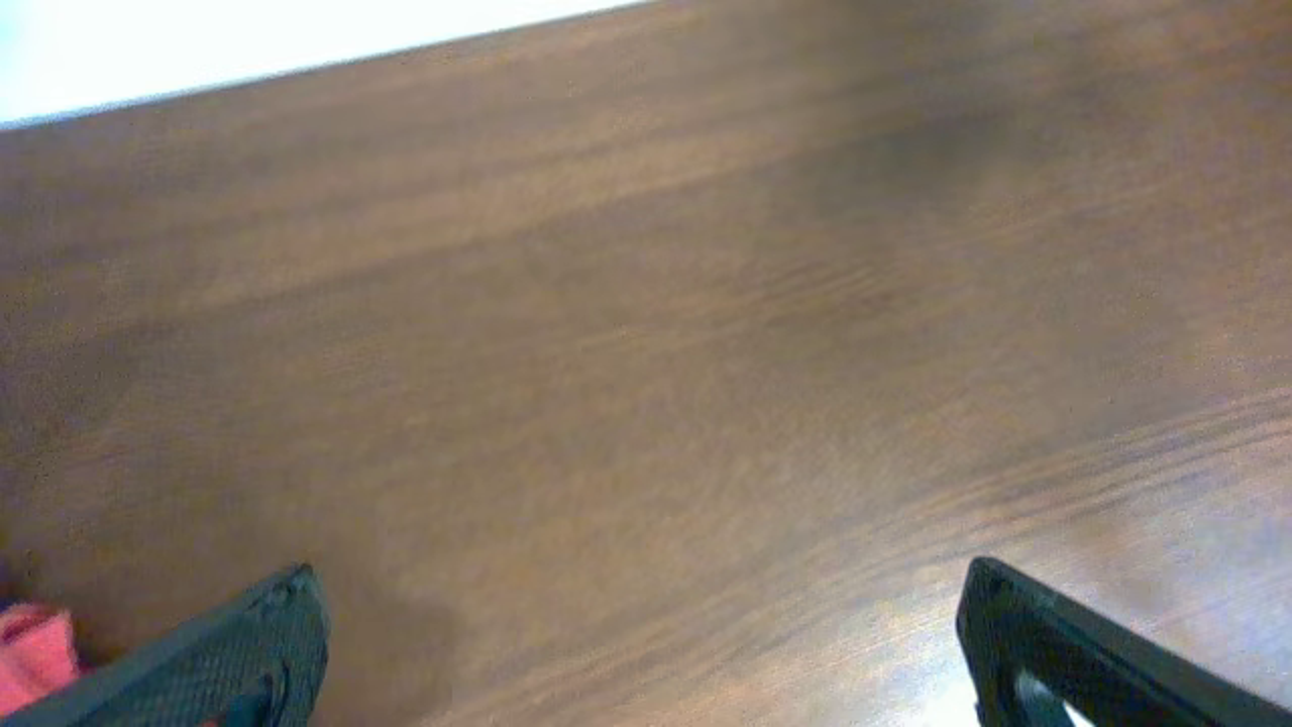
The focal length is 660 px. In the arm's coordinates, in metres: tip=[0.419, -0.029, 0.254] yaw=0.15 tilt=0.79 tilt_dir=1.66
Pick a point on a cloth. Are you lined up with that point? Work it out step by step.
Cloth: pixel (37, 653)
Going straight down, the gripper lands at: (609, 591)
Offset right in the picture ≈ -0.222 m
Offset up in the picture ≈ -0.026 m
Picture right, in the arm's axes = (cos(yaw), sin(yaw)) = (cos(0.15), sin(0.15)) = (0.989, 0.149)
Picture up, in the arm's axes = (-sin(yaw), cos(yaw)) = (-0.149, 0.989)
Move = offset right × picture right + offset up × picture up = -0.222 × (0.989, 0.149) + (-0.026) × (-0.149, 0.989) = (-0.216, -0.059) m
Goal = tip + move = (0.419, -0.029) + (-0.216, -0.059) = (0.203, -0.088) m
Length of the move = √((-0.216)² + (-0.059)²) = 0.224 m
Lined up (within 0.02 m)? 0.224 ≥ 0.02, so no
